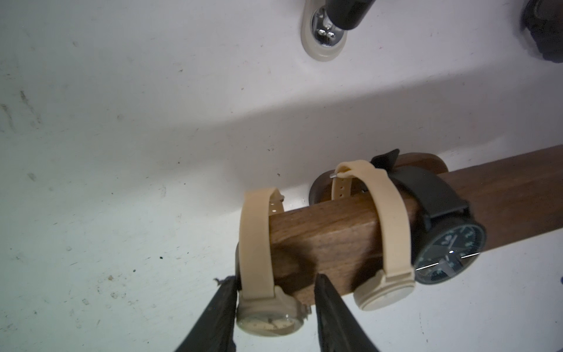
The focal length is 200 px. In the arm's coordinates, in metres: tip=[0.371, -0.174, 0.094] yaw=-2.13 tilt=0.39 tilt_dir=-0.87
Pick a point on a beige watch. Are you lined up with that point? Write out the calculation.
Beige watch: pixel (267, 320)
Spot straight below the gripper: (278, 285)
Gap right in the picture ≈ -0.006 m
Gap up in the picture ≈ -0.006 m
Picture right, in the arm's axes = (cos(yaw), sin(yaw)) = (cos(-2.13), sin(-2.13)) = (-0.531, -0.848)
Picture up, in the arm's axes = (-sin(yaw), cos(yaw)) = (0.848, -0.531)
Move = gap right × picture right + gap up × picture up = -0.006 × (-0.531, -0.848) + (-0.006) × (0.848, -0.531) = (-0.002, 0.008) m
Target = tip + move = (0.371, -0.174) + (-0.002, 0.008) = (0.369, -0.166) m
Length of the move = √((-0.002)² + 0.008²) = 0.008 m
Lined up (within 0.02 m)? 0.008 < 0.02, so yes
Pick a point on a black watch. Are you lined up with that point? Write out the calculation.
Black watch: pixel (448, 249)
Spot straight below the gripper: (278, 285)
Gap right in the picture ≈ 0.082 m
Gap up in the picture ≈ 0.016 m
Picture right, in the arm's axes = (cos(yaw), sin(yaw)) = (cos(-2.13), sin(-2.13)) = (-0.531, -0.848)
Picture up, in the arm's axes = (-sin(yaw), cos(yaw)) = (0.848, -0.531)
Move = gap right × picture right + gap up × picture up = 0.082 × (-0.531, -0.848) + 0.016 × (0.848, -0.531) = (-0.030, -0.078) m
Target = tip + move = (0.371, -0.174) + (-0.030, -0.078) = (0.341, -0.252) m
Length of the move = √((-0.030)² + (-0.078)²) = 0.084 m
Lined up (within 0.02 m)? 0.084 ≥ 0.02, so no
